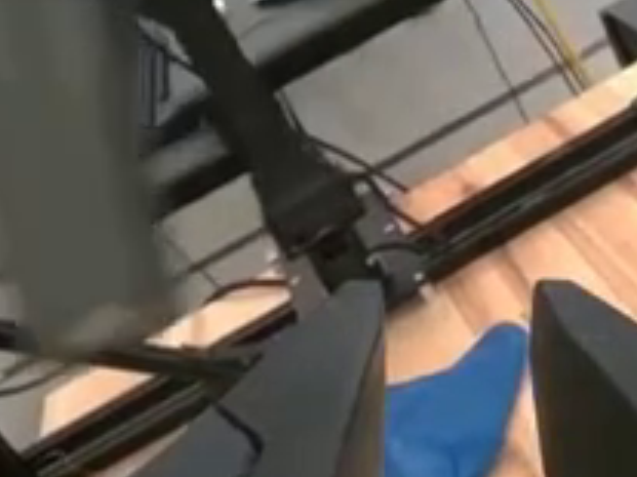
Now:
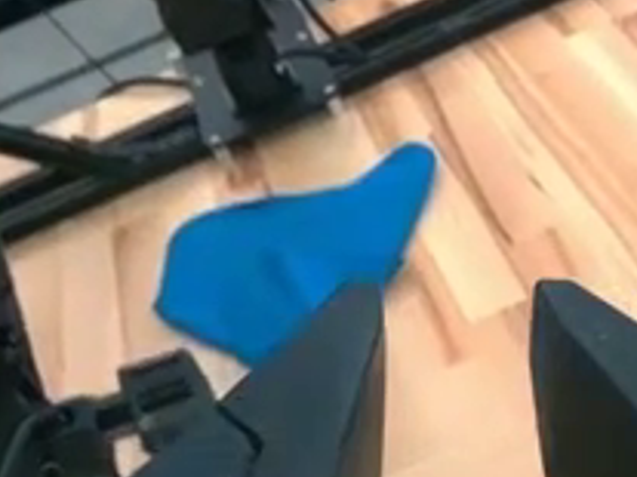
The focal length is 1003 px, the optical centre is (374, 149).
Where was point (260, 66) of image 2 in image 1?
[351, 260]
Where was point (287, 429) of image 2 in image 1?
on the gripper
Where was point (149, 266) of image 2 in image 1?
hidden
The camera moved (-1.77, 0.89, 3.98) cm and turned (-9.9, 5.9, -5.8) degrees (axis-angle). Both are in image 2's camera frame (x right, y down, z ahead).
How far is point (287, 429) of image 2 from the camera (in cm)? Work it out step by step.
In image 1: it moves with the camera, so can't triangulate
Depth by eye ≈ 7.1 cm
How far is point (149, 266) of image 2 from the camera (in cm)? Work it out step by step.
In image 1: hidden, so can't triangulate
Depth by eye ≈ 79.5 cm
